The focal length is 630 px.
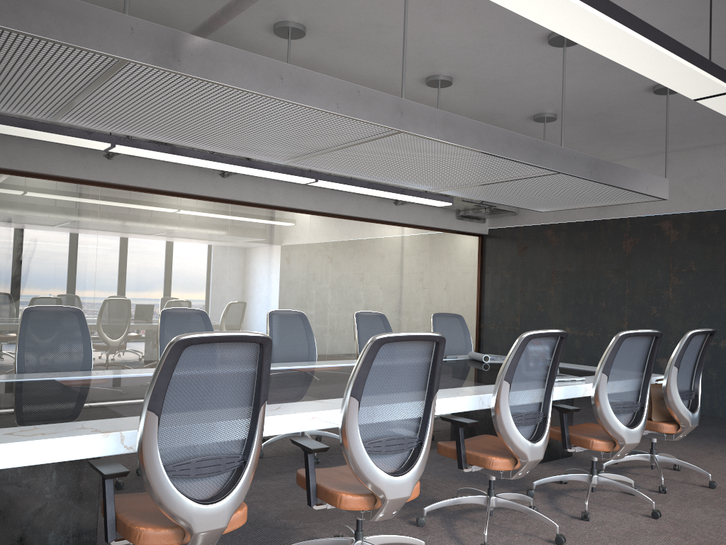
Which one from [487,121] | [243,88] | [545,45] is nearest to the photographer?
[243,88]

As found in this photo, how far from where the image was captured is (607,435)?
13.6ft

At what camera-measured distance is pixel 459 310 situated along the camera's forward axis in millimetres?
10382

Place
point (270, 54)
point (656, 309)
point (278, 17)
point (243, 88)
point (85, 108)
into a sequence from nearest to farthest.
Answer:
1. point (243, 88)
2. point (85, 108)
3. point (278, 17)
4. point (270, 54)
5. point (656, 309)

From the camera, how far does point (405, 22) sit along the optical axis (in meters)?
3.77

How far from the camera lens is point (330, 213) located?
344 inches

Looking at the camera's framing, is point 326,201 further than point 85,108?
Yes

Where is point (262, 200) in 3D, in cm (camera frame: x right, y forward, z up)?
(-127, 796, 91)

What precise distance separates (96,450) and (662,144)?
7640 millimetres

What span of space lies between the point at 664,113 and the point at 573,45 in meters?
2.34

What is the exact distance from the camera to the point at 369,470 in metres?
2.62

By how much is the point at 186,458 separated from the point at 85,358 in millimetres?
2447

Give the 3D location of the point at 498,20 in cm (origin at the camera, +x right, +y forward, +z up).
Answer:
(98, 458, 184)

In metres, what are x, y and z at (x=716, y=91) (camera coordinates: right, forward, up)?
(1.87, 3.33, 0.95)

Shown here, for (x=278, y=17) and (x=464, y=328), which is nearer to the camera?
(x=278, y=17)

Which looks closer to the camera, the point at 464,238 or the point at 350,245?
the point at 350,245

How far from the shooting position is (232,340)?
218 centimetres

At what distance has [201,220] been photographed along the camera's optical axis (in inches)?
298

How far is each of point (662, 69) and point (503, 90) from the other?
10.3ft

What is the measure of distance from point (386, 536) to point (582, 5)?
247cm

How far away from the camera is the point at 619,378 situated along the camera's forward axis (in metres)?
4.01

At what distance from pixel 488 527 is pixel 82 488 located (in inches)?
86.5

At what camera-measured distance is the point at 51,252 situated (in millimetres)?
6539
